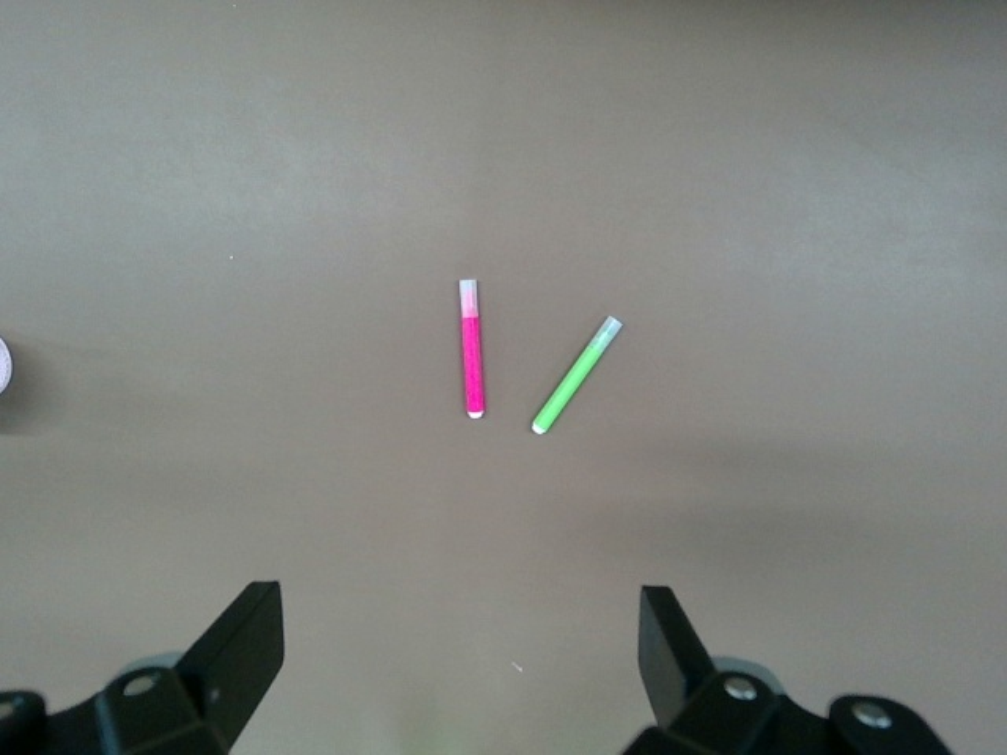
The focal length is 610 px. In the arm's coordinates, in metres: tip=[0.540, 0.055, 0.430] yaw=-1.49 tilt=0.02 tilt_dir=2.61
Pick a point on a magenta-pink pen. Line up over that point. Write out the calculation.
Magenta-pink pen: pixel (466, 287)
Where the gripper would land: (497, 381)
Gap right in the picture: about -0.028 m
Gap up in the picture: about 0.092 m
Picture right, in the arm's axes = (cos(yaw), sin(yaw)) = (cos(-1.49), sin(-1.49)) = (0.081, -0.997)
Picture up, in the arm's axes = (-sin(yaw), cos(yaw)) = (0.997, 0.081)
Move = gap right * picture right + gap up * picture up = -0.028 * (0.081, -0.997) + 0.092 * (0.997, 0.081) = (0.089, 0.035) m
Target = tip + move = (0.540, 0.055) + (0.089, 0.035) = (0.629, 0.090) m
Distance to move = sqrt(0.089^2 + 0.035^2) = 0.096 m
Lined up already (within 0.02 m)? 0.096 >= 0.02, so no
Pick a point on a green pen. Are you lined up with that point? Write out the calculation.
Green pen: pixel (589, 357)
Where the gripper would land: (497, 381)
Gap right in the picture: about 0.088 m
Gap up in the picture: about 0.023 m
Picture right, in the arm's axes = (cos(yaw), sin(yaw)) = (cos(-1.49), sin(-1.49)) = (0.081, -0.997)
Picture up, in the arm's axes = (-sin(yaw), cos(yaw)) = (0.997, 0.081)
Move = gap right * picture right + gap up * picture up = 0.088 * (0.081, -0.997) + 0.023 * (0.997, 0.081) = (0.030, -0.086) m
Target = tip + move = (0.540, 0.055) + (0.030, -0.086) = (0.570, -0.031) m
Distance to move = sqrt(0.030^2 + (-0.086)^2) = 0.091 m
Lined up (within 0.02 m)? 0.091 >= 0.02, so no
